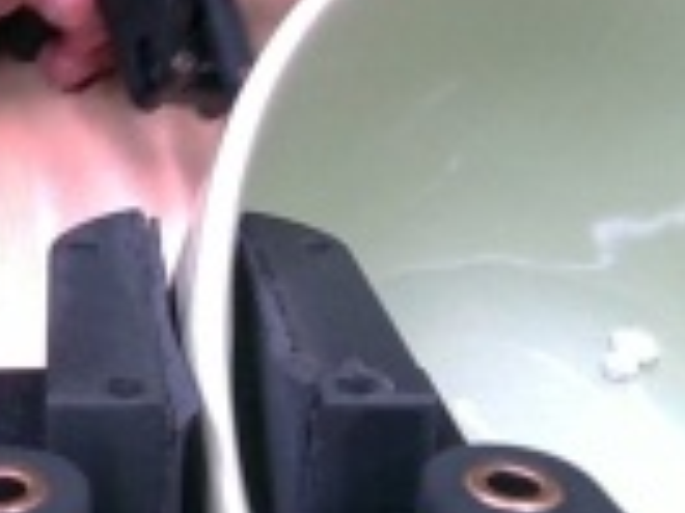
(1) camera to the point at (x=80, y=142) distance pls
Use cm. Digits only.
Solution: 36.1
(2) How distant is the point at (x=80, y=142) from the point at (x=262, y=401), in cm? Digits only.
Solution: 29.2
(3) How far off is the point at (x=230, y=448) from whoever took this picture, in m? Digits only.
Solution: 0.081
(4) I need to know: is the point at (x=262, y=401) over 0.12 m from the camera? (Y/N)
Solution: N
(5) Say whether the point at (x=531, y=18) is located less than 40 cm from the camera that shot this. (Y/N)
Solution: Y
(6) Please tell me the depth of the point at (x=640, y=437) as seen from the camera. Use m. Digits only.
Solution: 0.183
